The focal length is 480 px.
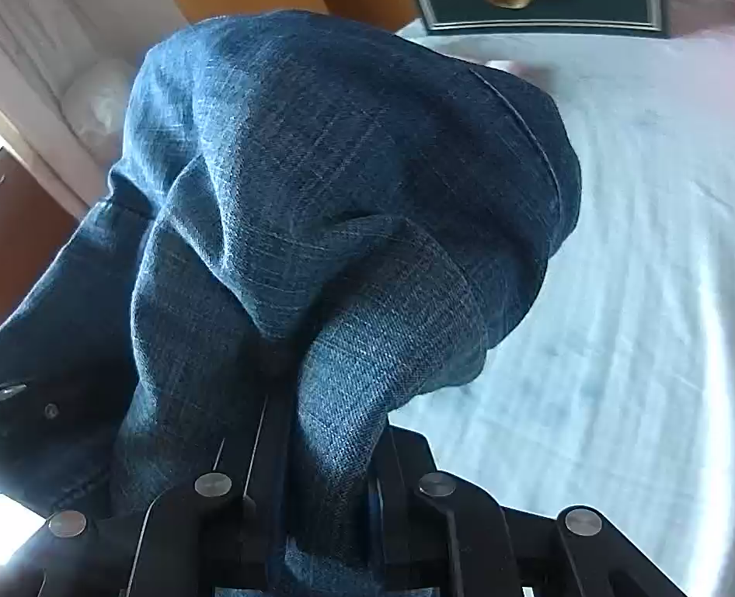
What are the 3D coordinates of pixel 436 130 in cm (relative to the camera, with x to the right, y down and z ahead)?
(1.7, -3.9, 10.6)

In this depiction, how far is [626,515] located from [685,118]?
0.29 meters

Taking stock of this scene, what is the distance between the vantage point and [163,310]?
0.10m

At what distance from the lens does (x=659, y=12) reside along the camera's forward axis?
1.116 ft

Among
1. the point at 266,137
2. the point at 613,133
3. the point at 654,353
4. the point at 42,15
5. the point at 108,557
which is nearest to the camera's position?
the point at 108,557

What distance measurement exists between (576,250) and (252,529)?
0.26 meters

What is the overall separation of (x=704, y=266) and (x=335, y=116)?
254 millimetres

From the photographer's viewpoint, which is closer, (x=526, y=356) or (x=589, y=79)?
(x=526, y=356)

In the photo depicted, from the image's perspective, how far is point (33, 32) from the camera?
0.94 metres

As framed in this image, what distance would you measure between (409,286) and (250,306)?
34 mm

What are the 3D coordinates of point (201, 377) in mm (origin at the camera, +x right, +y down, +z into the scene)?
(-39, 19, 107)

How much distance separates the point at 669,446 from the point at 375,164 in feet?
0.69

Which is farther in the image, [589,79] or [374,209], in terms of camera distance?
[589,79]

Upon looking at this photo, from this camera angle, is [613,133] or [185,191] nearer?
[185,191]

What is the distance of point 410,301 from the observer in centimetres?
9.5

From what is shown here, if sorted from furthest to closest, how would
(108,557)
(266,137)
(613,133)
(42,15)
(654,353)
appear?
(42,15)
(613,133)
(654,353)
(266,137)
(108,557)

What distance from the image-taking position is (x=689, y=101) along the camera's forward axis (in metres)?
0.30

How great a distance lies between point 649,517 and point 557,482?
2.08 inches

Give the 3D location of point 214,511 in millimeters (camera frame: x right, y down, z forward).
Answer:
(-25, 36, 72)

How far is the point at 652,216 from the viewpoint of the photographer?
0.27 meters

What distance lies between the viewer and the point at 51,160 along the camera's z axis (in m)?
1.09

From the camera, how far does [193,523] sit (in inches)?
2.63

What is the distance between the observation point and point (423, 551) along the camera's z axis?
0.07m
